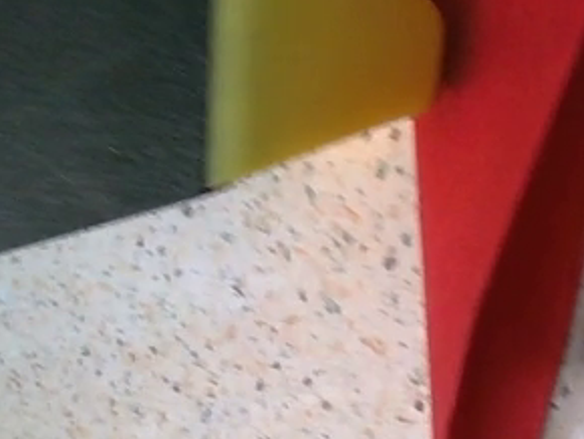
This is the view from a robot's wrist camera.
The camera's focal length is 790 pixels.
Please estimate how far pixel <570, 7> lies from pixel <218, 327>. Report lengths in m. 0.11m
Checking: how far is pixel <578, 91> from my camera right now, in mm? 110mm
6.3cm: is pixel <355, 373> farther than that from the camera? Yep
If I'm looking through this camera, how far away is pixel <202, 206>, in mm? 187mm
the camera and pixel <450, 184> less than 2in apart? Nope
